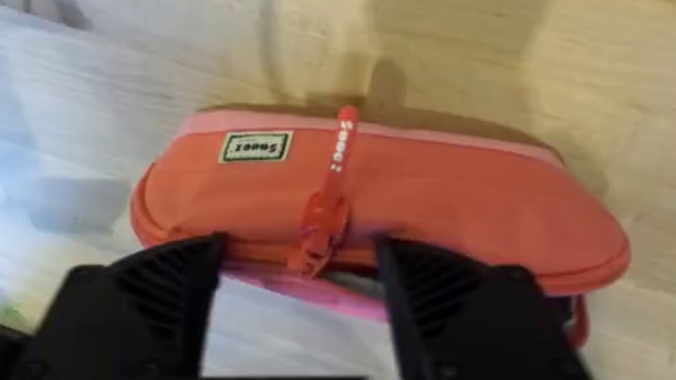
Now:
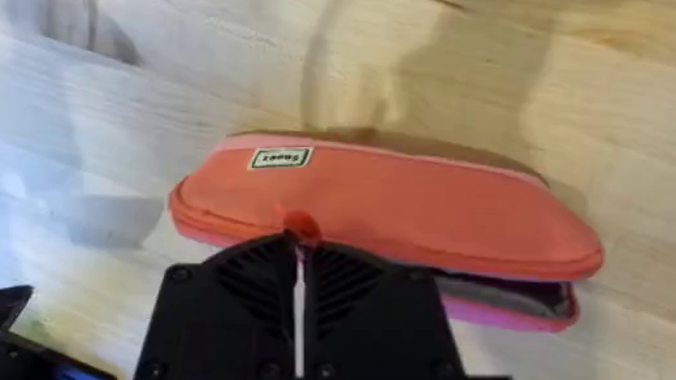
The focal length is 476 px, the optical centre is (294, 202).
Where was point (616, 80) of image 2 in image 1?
[649, 34]
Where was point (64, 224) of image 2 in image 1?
[25, 209]
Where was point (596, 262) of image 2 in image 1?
[620, 257]
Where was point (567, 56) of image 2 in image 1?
[591, 7]
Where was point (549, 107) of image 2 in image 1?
[567, 68]
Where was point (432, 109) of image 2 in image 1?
[429, 74]
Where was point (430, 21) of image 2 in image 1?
out of view
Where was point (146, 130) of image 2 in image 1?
[103, 105]
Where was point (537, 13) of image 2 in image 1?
out of view
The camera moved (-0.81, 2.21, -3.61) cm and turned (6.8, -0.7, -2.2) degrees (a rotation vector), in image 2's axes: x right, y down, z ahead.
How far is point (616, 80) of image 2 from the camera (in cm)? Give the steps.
Same point in image 1: (649, 34)
Lens distortion: small
Corrected for the turn = (649, 34) rotated by (-6.8, 0.7, 2.2) degrees = (651, 107)
Parallax in x = 651 - 616 = 35 px
Pixels from centre = 651 - 294 = 357 px
Depth = (focal length * move right - pixels from centre * move ahead) / parallax = (476 * (-0.81) - 357 * (-3.61)) / 35 = (-385.56 - (-1288.77)) / 35 = 903.21 / 35 = 25.8 cm
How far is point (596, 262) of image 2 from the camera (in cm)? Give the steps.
Same point in image 1: (620, 257)
Lens distortion: small
Corrected for the turn = (620, 257) rotated by (-6.8, 0.7, 2.2) degrees = (633, 329)
Parallax in y = 329 - 262 = 67 px
Pixels from centre = 329 - 202 = 127 px
Depth = (focal length * move down - pixels from centre * move ahead) / parallax = (476 * 2.21 - 127 * (-3.61)) / 67 = (1051.96 - (-458.47)) / 67 = 1510.43 / 67 = 22.5 cm
